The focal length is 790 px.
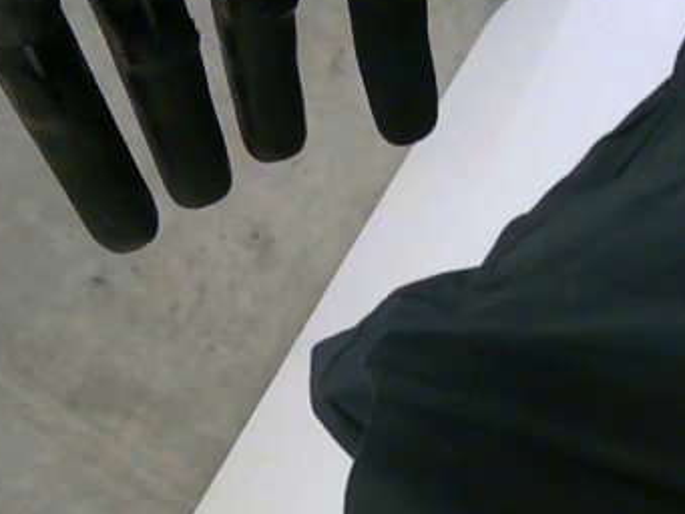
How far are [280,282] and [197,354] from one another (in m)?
0.098

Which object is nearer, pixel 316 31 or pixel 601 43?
pixel 601 43

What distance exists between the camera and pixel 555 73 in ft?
1.961

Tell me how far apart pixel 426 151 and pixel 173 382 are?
0.311m

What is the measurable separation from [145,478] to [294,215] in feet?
0.837

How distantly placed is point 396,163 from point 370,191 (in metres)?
0.048

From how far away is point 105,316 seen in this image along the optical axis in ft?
1.896

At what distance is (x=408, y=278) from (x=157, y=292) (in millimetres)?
194

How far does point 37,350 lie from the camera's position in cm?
54.6

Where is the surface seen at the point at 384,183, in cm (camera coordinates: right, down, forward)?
(4.1, -6.8, 75.5)

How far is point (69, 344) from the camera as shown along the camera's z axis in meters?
0.558

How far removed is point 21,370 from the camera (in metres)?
0.536

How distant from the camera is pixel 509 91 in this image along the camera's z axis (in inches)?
26.08

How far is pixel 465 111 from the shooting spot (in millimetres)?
726

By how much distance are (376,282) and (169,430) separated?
18.8cm

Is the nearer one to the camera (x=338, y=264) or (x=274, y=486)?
(x=274, y=486)

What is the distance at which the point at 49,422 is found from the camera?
1.754ft

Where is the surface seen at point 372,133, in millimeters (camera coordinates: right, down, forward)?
(30, -116, 766)

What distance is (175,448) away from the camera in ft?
1.884

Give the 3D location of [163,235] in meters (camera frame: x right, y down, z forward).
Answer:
(-0.137, -0.015, 0.621)
